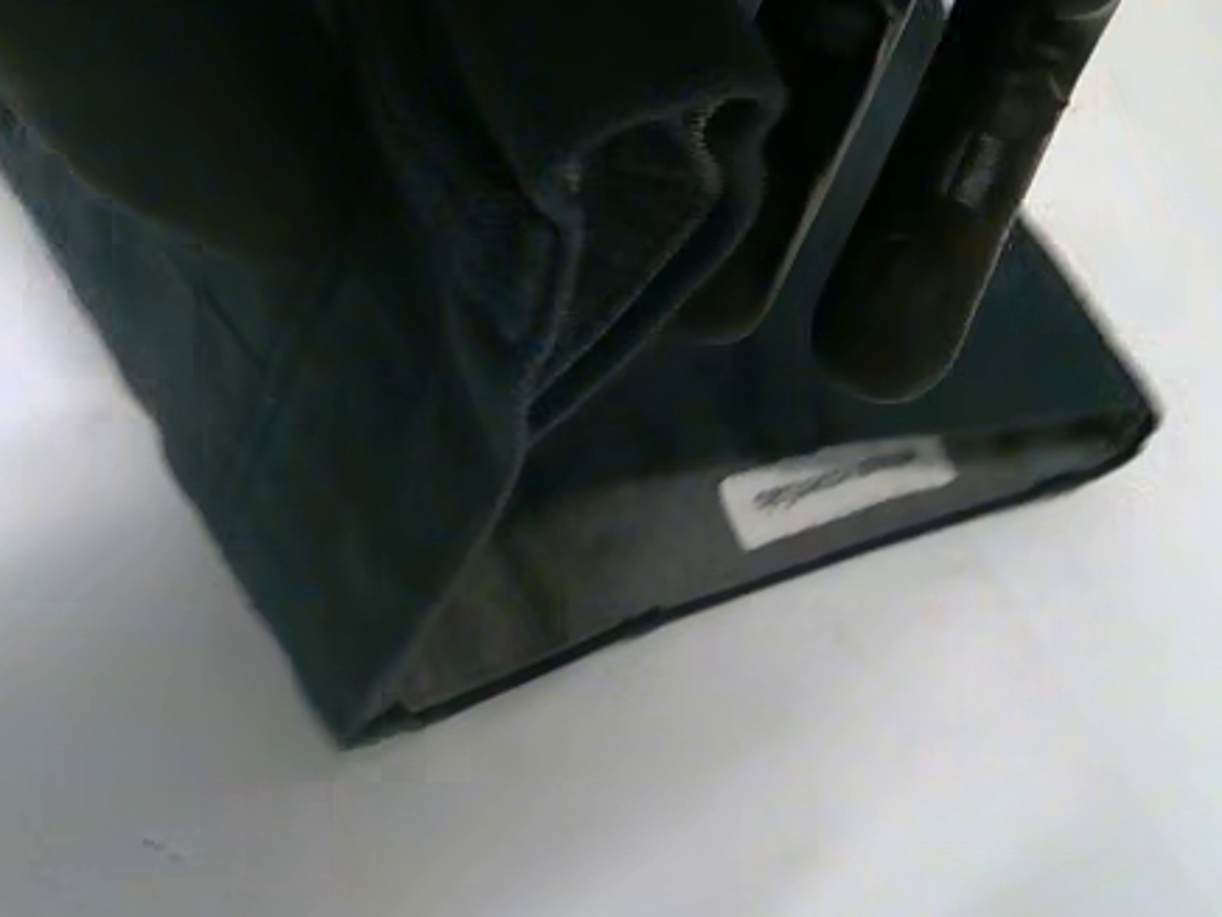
To pick up the white label at pixel column 833, row 494, how wide is it across? Answer: 1.7 cm
